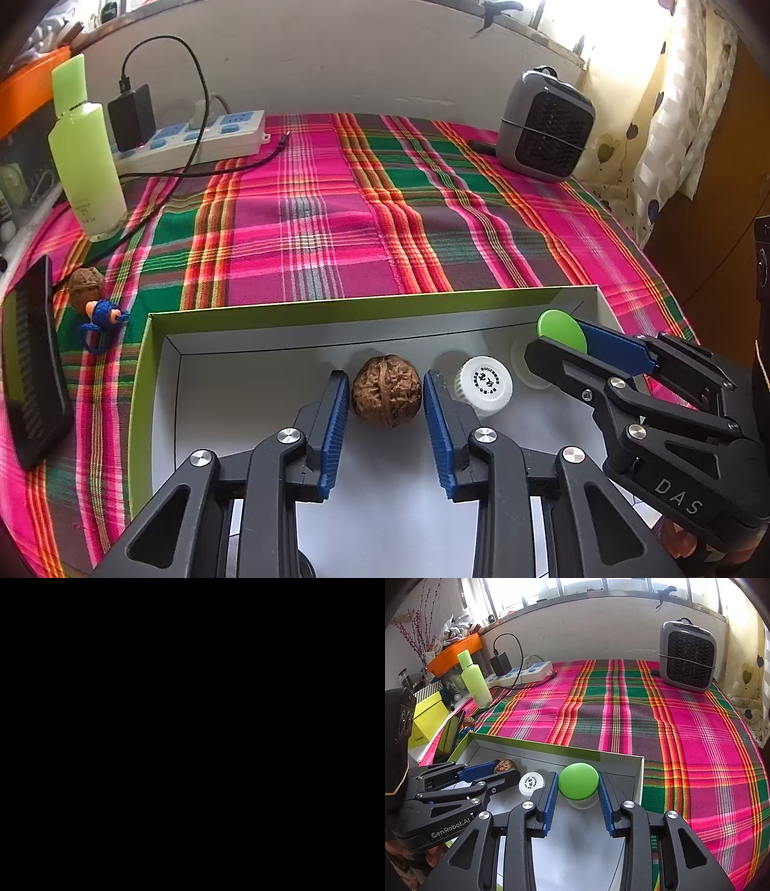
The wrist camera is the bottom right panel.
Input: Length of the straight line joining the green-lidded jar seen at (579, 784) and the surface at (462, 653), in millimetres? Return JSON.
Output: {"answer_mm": 350}
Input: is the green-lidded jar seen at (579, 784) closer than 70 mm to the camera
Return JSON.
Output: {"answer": false}
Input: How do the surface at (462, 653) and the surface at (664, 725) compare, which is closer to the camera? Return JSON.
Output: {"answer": "surface at (664, 725)"}
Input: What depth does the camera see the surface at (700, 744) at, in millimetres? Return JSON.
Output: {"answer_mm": 142}
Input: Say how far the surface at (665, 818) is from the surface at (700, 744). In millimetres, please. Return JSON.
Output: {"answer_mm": 145}
